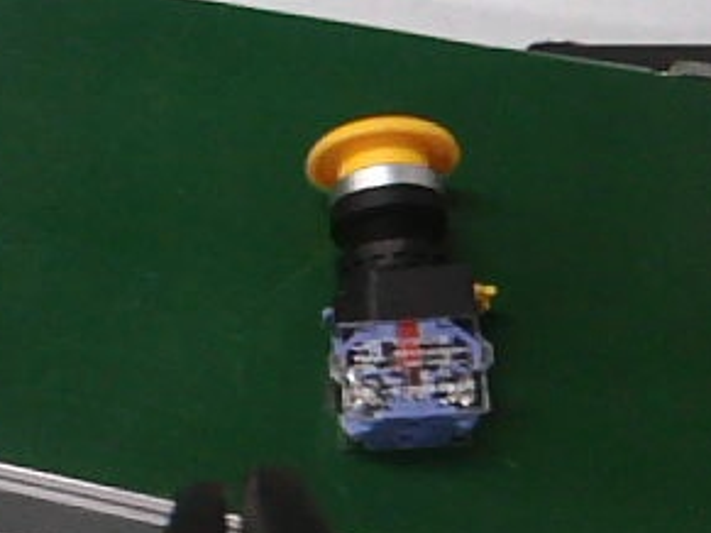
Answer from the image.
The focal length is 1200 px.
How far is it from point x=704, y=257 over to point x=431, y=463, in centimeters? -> ~9.1 centimeters
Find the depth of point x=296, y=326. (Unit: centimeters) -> ~30.5 centimeters
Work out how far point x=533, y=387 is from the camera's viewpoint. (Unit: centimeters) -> ~30.2 centimeters
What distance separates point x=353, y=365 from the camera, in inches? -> ~11.0 inches
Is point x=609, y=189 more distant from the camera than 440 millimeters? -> no
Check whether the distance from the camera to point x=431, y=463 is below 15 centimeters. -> no
